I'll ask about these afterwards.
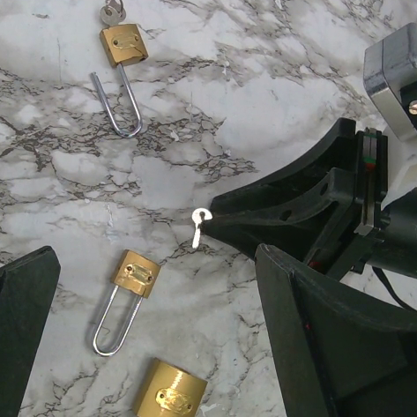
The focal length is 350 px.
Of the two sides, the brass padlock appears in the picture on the left.
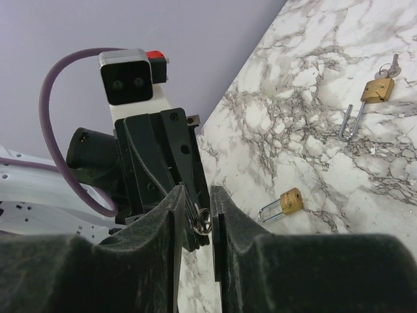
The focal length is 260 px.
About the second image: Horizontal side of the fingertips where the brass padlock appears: right
